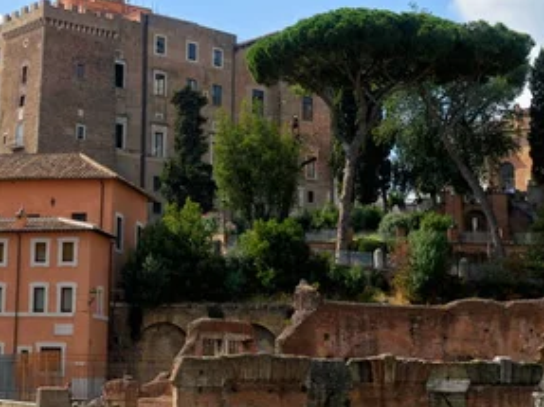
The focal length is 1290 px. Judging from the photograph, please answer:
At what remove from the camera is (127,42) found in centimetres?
7346

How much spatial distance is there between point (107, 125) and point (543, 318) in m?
39.6

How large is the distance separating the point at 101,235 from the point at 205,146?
2367cm

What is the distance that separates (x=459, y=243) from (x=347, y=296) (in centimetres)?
753

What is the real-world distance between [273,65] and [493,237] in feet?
37.3

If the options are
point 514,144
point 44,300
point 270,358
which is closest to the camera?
point 270,358

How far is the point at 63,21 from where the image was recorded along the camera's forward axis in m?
70.7

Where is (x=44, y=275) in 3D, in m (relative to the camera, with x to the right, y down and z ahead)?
(-8.16, 2.59, 45.83)

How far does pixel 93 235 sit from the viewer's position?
46312mm

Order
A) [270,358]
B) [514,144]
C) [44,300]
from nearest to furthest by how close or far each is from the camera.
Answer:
[270,358] < [44,300] < [514,144]

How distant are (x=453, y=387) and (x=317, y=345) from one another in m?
8.90

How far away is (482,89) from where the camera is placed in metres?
61.5

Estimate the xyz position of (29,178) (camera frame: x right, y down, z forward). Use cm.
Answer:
(-942, -95, 4950)

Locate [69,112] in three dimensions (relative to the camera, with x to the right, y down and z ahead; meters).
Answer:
(-11.08, -4.97, 69.75)

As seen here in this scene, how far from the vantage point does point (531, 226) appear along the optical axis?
59468 mm

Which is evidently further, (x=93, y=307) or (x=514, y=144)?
(x=514, y=144)

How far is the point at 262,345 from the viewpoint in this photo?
46.9m

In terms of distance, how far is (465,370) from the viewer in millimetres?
26924

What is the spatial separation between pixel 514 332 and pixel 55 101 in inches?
1535

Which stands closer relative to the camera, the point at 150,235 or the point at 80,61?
the point at 150,235

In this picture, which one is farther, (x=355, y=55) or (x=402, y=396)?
(x=355, y=55)

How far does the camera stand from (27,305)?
45.6m

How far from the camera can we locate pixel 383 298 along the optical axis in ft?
165
